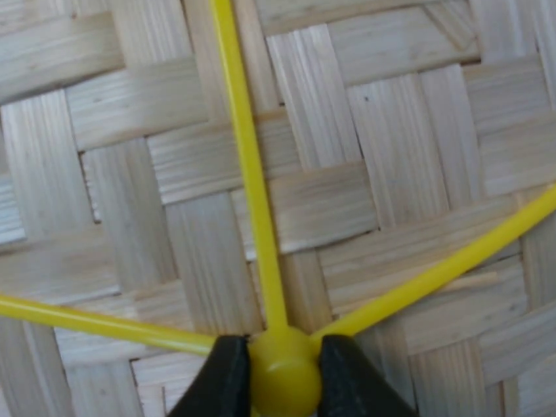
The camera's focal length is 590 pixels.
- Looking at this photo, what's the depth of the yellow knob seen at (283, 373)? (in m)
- about 0.114 metres
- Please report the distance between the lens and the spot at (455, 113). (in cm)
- about 13.1 centimetres
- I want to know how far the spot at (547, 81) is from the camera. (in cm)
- about 13.4 centimetres
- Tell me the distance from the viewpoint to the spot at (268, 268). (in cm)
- about 12.5 centimetres
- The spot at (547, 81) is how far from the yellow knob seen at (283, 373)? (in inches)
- about 3.4 inches
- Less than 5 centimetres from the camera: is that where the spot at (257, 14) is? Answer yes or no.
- no
